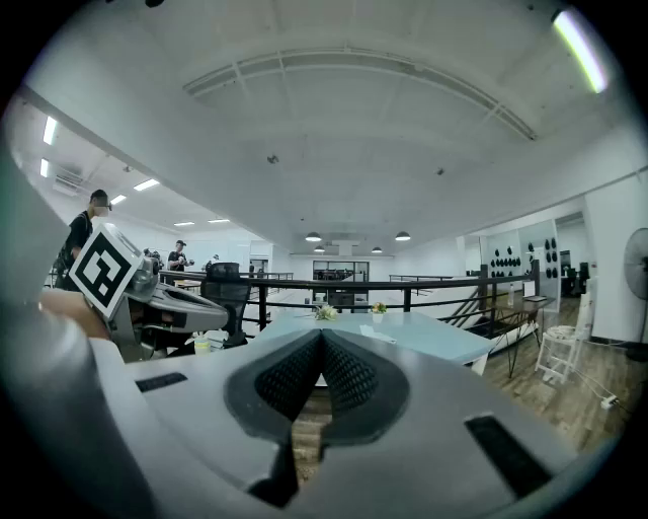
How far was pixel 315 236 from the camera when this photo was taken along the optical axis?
4.699 m

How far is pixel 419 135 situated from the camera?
6.831 ft

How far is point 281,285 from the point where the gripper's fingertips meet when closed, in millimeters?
1356

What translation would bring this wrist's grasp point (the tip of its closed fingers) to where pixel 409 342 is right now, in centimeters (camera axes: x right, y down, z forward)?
(43.1, 37.5, 54.9)

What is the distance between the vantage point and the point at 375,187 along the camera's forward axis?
3.758m

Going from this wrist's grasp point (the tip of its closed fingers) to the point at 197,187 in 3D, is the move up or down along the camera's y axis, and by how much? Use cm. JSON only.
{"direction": "up", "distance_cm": 125.1}

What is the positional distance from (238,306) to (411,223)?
5861 mm

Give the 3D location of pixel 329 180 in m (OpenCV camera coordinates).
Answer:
(0.109, -1.906, 3.603)

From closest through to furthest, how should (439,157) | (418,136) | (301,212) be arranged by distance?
(418,136) → (439,157) → (301,212)

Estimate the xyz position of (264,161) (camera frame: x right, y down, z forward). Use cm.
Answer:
(-128.3, -202.4, 282.1)

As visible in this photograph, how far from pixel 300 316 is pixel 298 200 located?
399.2cm

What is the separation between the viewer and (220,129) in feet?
5.772

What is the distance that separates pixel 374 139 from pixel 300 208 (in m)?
3.085

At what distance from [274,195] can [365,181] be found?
2452 mm

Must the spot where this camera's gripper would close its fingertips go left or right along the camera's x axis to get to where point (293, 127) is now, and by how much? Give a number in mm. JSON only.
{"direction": "left", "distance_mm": 539}

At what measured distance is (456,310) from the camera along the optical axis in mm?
2634

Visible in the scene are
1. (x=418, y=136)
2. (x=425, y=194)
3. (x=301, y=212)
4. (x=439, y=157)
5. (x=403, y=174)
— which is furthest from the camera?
(x=301, y=212)

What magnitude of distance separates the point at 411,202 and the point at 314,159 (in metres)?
3.181

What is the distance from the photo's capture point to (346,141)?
2448 mm

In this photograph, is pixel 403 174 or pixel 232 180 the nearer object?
pixel 232 180

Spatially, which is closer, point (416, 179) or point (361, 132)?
point (361, 132)

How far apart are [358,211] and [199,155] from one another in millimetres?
4537

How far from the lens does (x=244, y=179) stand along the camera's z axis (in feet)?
9.630

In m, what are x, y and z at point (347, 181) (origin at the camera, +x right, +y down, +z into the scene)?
(0.571, -1.901, 3.627)

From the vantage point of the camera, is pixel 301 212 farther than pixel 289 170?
Yes

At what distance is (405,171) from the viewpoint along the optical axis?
10.133 ft

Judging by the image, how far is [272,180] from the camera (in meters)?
3.462
